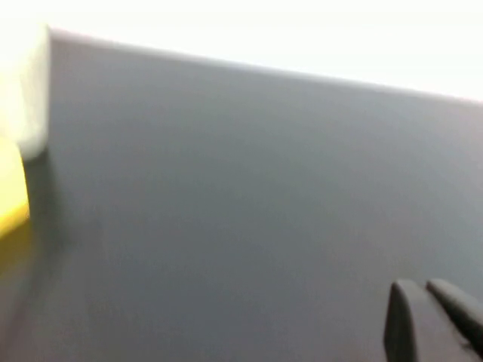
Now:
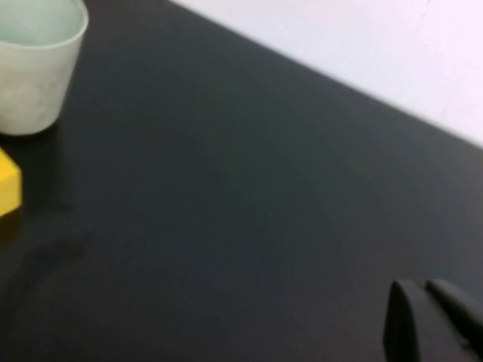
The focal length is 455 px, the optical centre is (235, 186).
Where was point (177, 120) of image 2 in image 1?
[156, 133]
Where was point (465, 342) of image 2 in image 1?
on the gripper
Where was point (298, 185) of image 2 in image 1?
[283, 157]
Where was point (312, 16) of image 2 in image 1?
[250, 38]
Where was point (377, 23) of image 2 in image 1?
[306, 25]
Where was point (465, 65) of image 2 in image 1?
[394, 38]
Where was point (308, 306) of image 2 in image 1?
[325, 236]
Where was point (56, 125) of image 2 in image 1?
[48, 153]
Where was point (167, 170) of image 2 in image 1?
[159, 166]
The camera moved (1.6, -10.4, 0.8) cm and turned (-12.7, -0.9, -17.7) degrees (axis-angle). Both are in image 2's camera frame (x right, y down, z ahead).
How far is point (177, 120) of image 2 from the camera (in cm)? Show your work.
Match in image 1: (156, 133)
Lens distortion: small
Without the rotation = (156, 133) rotated by (12.7, 0.9, 17.7) degrees = (196, 6)
Disparity in y = 6 - 120 = -114 px
Pixels from centre = 6 - 186 = -180 px
Depth = (focal length * move down - pixels from centre * move ahead) / disparity = (455 * (-10.4) - (-180) * 0.8) / (-114) = (-4732 - (-144)) / (-114) = -4588 / (-114) = 40.2 cm
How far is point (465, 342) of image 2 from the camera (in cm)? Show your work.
Match in image 1: it moves with the camera, so can't triangulate
Estimated depth: about 8.6 cm
